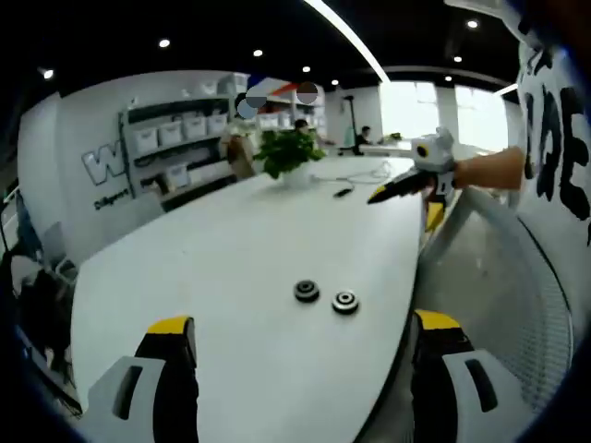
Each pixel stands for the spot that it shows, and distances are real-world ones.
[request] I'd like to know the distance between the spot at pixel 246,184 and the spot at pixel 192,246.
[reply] roughly 59.4 cm
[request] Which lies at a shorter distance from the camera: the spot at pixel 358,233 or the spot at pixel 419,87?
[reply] the spot at pixel 358,233
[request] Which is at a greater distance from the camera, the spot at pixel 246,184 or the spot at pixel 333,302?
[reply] the spot at pixel 246,184
